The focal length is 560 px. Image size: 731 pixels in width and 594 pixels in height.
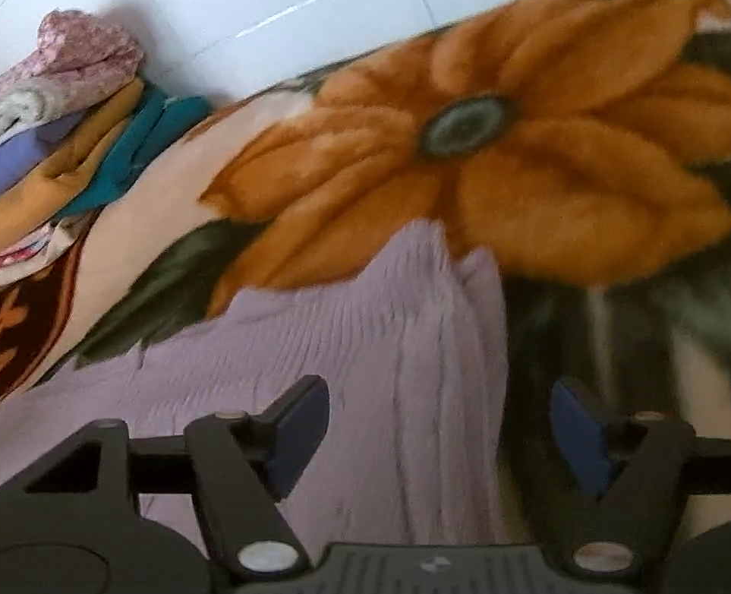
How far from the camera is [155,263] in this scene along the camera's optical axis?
0.513 metres

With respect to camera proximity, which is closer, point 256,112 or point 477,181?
point 477,181

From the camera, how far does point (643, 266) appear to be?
8.96 inches

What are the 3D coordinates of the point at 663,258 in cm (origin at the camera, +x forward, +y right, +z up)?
(22.6, 13.1, 1.6)

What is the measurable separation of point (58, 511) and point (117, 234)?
0.570 m

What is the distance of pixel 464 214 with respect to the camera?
357 millimetres

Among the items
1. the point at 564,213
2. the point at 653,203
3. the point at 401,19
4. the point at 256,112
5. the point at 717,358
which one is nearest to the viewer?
the point at 717,358

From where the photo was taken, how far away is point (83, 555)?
57 mm

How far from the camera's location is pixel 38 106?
0.530 m

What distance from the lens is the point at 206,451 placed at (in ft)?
0.286

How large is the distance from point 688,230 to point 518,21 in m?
0.326

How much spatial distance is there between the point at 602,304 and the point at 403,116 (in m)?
0.299

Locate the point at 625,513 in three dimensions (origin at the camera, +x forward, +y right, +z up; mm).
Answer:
(64, 32, -29)

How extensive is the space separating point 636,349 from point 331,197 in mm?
301

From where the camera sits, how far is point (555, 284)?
9.67 inches

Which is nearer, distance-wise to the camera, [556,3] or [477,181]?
[477,181]

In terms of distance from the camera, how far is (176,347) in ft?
1.133

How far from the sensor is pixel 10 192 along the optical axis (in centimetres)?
59.1

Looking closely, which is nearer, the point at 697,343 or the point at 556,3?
the point at 697,343

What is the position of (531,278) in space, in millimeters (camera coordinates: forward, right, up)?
(258, 77, 8)

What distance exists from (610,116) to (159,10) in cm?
62.7

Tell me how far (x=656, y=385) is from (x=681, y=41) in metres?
0.324

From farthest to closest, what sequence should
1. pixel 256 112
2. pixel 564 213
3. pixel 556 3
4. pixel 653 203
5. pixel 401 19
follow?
pixel 401 19 → pixel 256 112 → pixel 556 3 → pixel 564 213 → pixel 653 203
